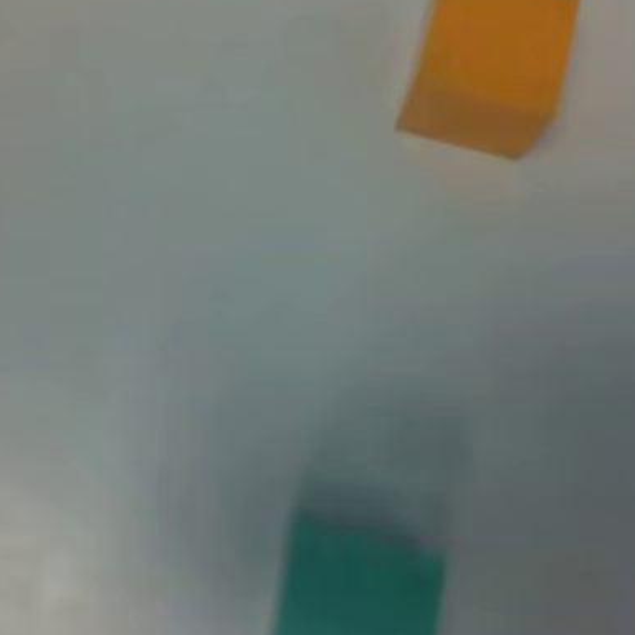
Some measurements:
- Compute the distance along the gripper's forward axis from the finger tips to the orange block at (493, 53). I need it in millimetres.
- 188 mm
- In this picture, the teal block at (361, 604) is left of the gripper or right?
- Right
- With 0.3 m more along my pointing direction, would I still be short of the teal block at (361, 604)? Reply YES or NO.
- NO
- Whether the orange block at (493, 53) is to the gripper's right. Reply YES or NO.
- YES
